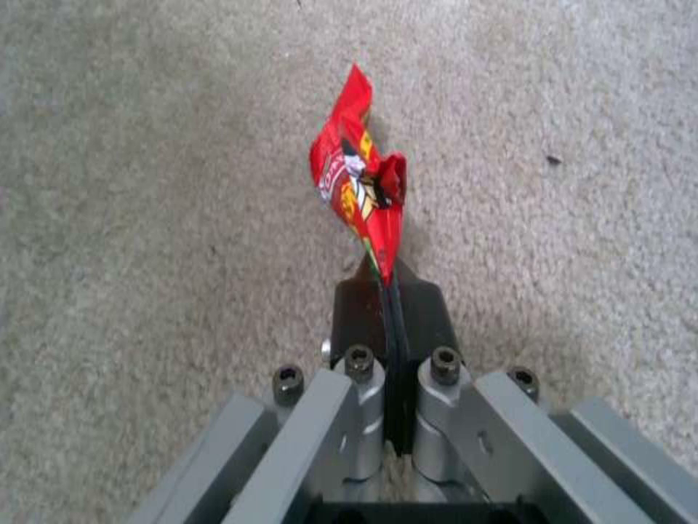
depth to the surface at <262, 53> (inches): 7
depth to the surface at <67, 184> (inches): 6
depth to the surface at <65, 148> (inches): 6
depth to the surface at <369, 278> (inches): 5
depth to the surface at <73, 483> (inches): 4
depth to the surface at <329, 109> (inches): 6
